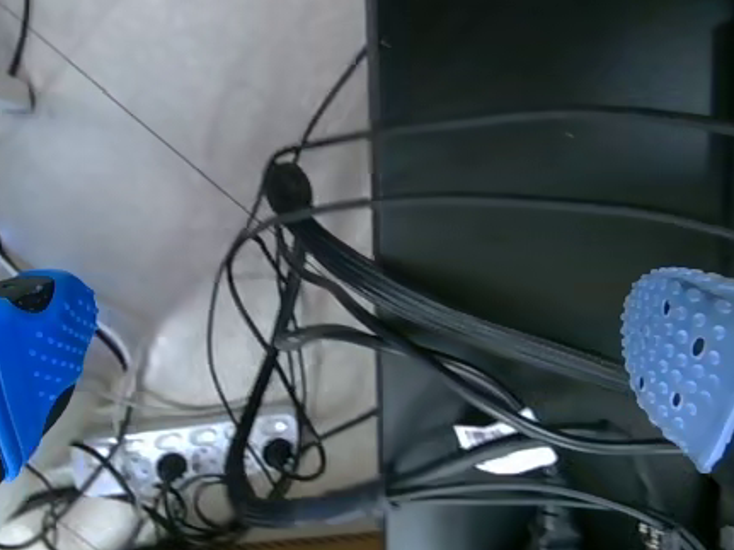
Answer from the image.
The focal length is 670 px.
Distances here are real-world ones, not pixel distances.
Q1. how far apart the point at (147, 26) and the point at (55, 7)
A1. I get 10.7 centimetres.

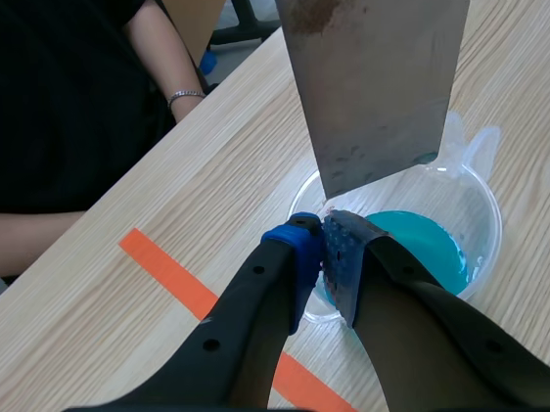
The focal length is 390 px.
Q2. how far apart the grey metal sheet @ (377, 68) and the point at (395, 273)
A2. I get 4.9 centimetres.

